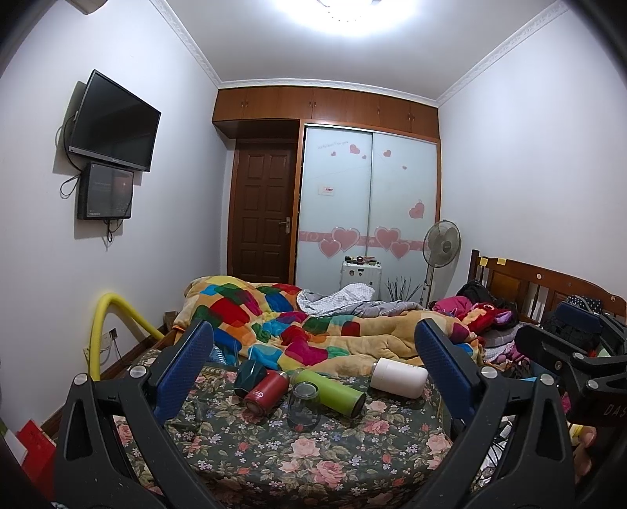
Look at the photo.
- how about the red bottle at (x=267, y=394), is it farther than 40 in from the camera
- No
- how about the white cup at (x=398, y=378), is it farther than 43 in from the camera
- No
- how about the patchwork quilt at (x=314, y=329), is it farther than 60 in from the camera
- No
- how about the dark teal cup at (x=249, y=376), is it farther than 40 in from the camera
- No
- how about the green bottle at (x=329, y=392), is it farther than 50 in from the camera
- No
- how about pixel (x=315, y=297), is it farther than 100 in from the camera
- No
